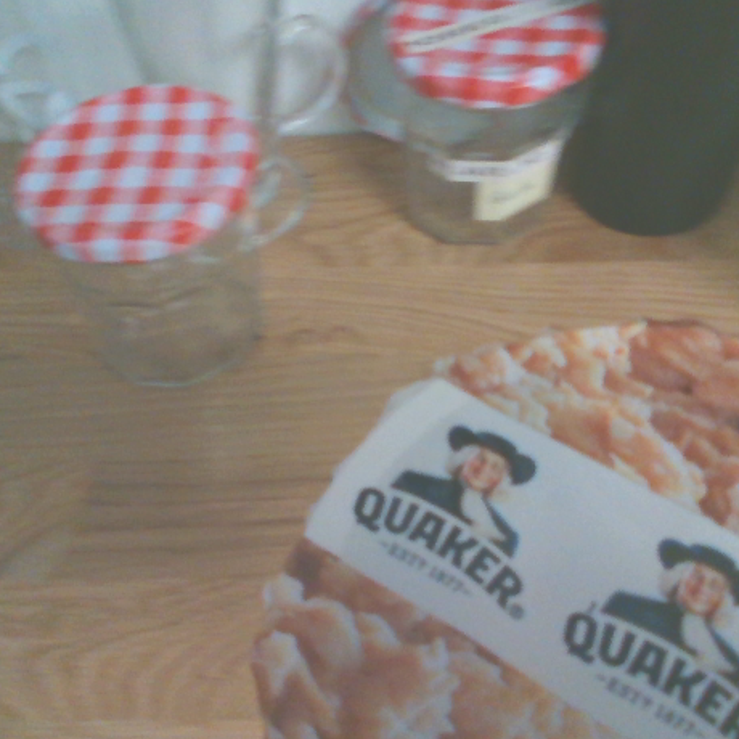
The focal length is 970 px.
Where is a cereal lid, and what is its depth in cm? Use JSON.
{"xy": [479, 40], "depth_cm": 36.8}
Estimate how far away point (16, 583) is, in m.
0.369
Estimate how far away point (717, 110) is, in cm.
37.7
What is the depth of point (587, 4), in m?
0.375
